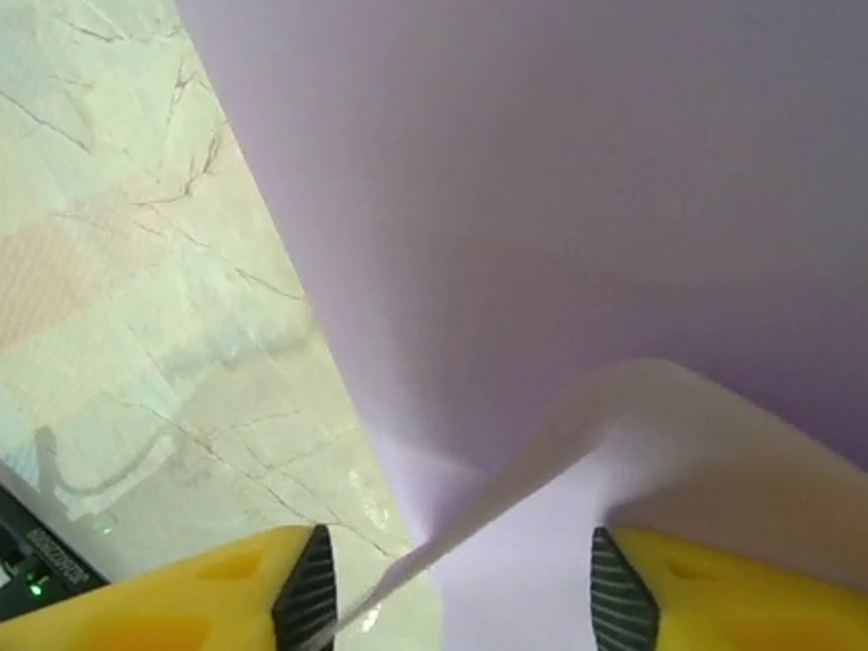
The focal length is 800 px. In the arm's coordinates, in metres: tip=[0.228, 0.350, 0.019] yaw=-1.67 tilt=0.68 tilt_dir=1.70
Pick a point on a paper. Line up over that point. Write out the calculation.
Paper: at (708, 74)
Spot straight below the gripper: (515, 507)
Error right in the picture ≈ 0.015 m
Error up in the picture ≈ 0.060 m
Picture right, in the arm's axes = (cos(yaw), sin(yaw)) = (cos(-1.67), sin(-1.67)) = (-0.099, -0.995)
Picture up, in the arm's axes = (-sin(yaw), cos(yaw)) = (0.995, -0.099)
Move = error right · picture right + error up · picture up = 0.015 · (-0.099, -0.995) + 0.060 · (0.995, -0.099) = (0.058, -0.021) m
Target = tip + move = (0.228, 0.350) + (0.058, -0.021) = (0.286, 0.329) m
Distance to move = √(0.058² + (-0.021)²) = 0.062 m
Already lined up (within 0.02 m)? 0.062 ≥ 0.02, so no
